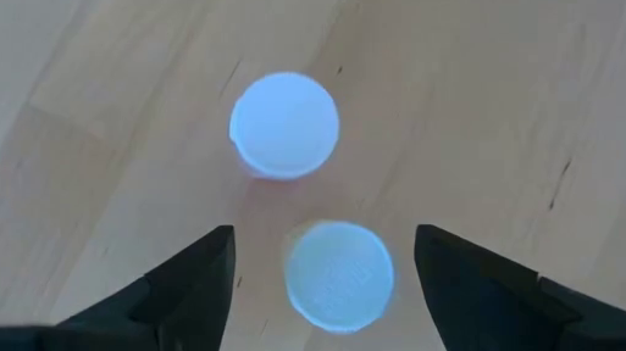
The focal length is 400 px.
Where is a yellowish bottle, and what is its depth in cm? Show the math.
Position in the image: (339, 274)
Opposite edges: (339, 222), (339, 332)
Size in pixels = 332 - 222 = 110 px
Actual size ≈ 2.6 cm
Distance = focal length * actual size / size in pixels = 400 * 2.6 / 110 = 9.5 cm
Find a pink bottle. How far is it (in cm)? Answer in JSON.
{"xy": [284, 126], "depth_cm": 9.4}
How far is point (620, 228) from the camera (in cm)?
16.3
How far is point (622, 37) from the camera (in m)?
0.168
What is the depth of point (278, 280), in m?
0.155
